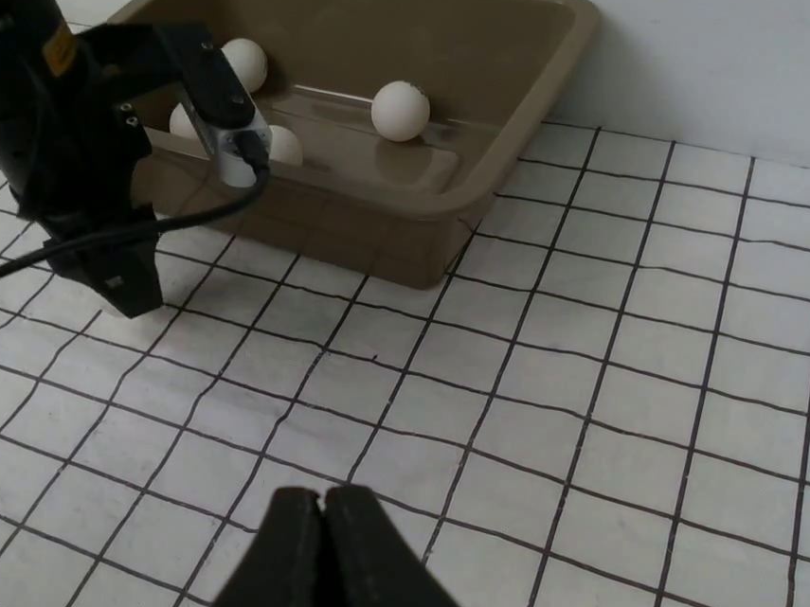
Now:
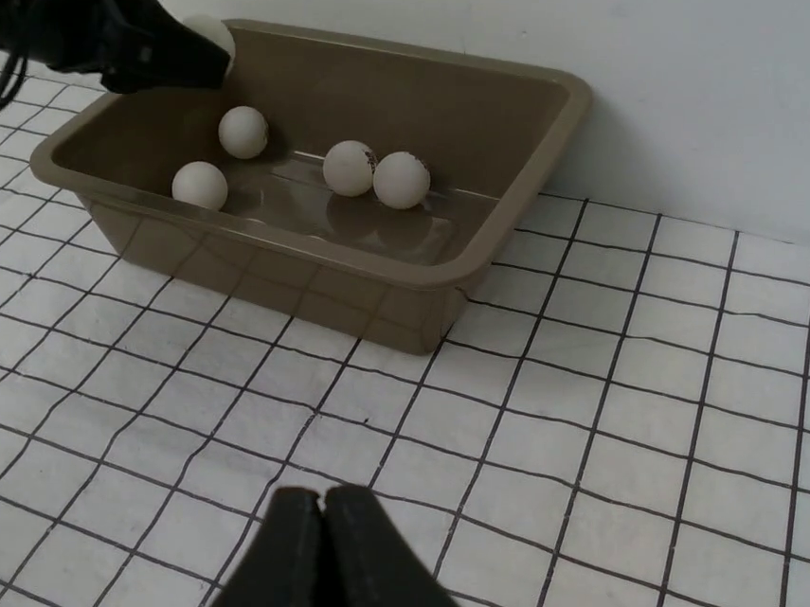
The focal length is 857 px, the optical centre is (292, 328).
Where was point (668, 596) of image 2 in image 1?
[681, 524]
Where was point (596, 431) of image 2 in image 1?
[608, 362]
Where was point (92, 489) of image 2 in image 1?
[101, 430]
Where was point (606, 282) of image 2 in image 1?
[619, 212]
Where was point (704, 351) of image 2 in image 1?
[719, 280]
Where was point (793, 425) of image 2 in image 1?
[809, 353]
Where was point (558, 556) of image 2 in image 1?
[569, 487]
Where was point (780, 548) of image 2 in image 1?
[794, 476]
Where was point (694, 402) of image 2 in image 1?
[709, 332]
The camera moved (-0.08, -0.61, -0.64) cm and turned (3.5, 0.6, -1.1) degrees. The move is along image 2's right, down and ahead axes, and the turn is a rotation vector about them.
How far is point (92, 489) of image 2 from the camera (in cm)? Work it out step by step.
In image 1: (101, 430)
Lens distortion: small
With the camera's turn undone = (101, 430) rotated by (-3.5, -0.6, 1.1) degrees = (87, 480)
Parallax in y = 480 - 489 = -9 px, too small to triangulate
Depth by eye ≈ 47.6 cm
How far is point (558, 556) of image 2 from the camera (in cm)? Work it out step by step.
In image 1: (569, 487)
Lens distortion: small
With the camera's turn undone = (569, 487) rotated by (-3.5, -0.6, 1.1) degrees = (559, 547)
Parallax in y = 547 - 556 = -9 px, too small to triangulate
Depth by eye ≈ 41.4 cm
